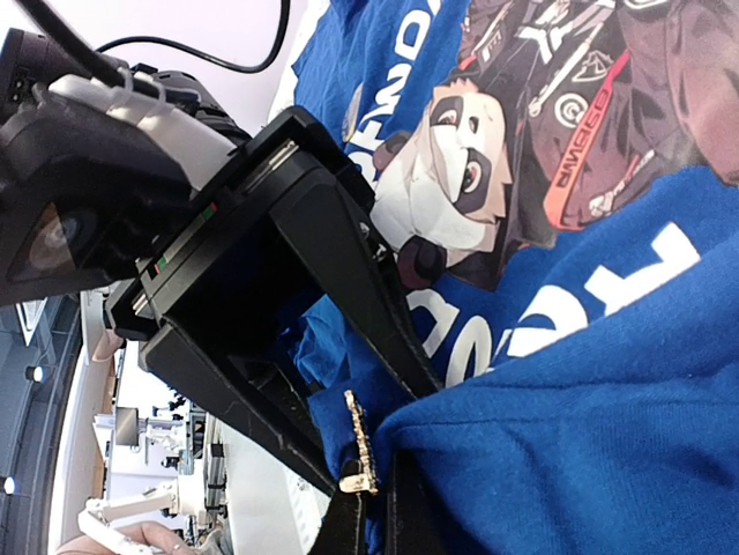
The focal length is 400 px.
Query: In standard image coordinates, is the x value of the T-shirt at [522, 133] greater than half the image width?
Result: yes
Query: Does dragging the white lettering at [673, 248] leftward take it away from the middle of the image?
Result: no
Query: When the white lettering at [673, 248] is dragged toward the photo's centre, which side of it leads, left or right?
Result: left
